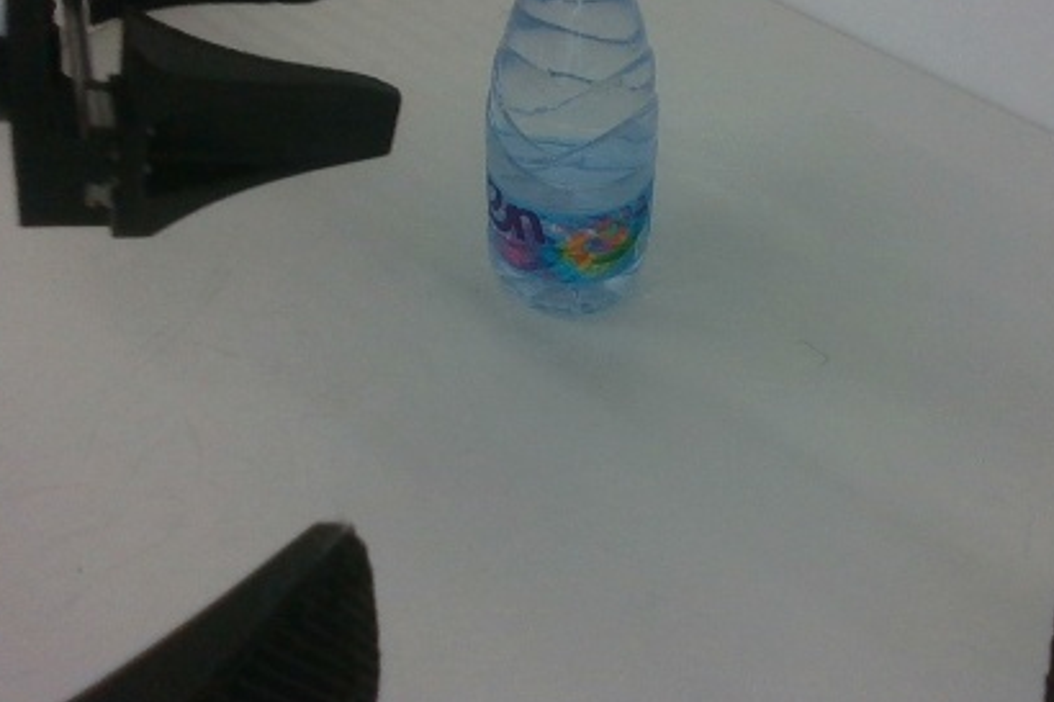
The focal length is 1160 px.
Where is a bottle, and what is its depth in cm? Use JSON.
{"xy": [571, 83], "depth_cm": 40.0}
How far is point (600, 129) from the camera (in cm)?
41.3
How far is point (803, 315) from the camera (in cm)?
50.6
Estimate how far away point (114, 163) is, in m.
0.27
